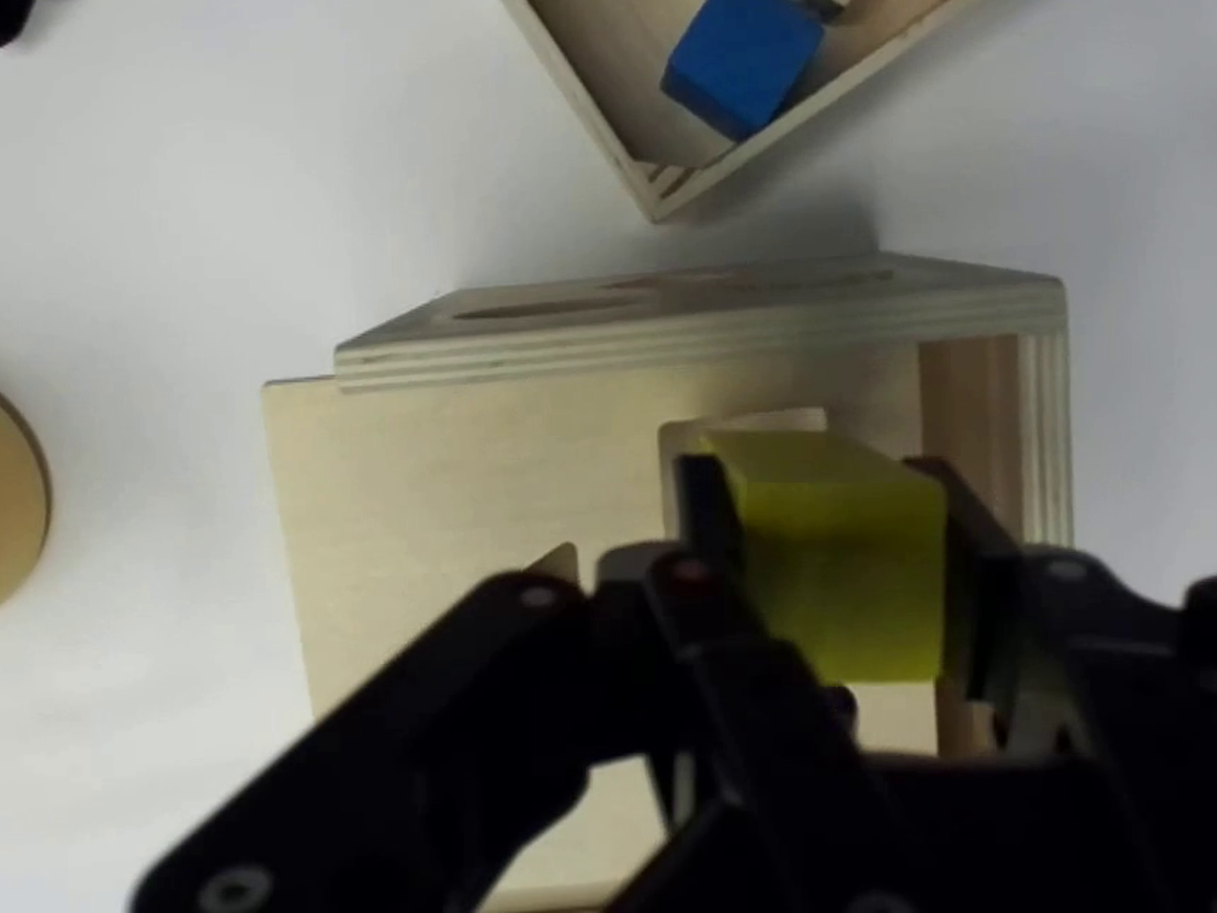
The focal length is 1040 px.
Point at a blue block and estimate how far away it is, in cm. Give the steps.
Position in the image: (740, 61)
Edge pixels: (692, 23), (792, 88)
Size in pixels = √((792 − 692)² + (88 − 23)²) = 119 px
True size ≈ 3.0 cm
Depth = focal length × true size ÷ size in pixels = 1040 × 3.0 ÷ 119 = 26.2 cm
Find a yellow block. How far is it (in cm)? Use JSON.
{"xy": [841, 514], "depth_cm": 14.6}
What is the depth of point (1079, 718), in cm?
9.3
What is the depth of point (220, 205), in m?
0.329
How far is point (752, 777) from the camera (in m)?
0.085
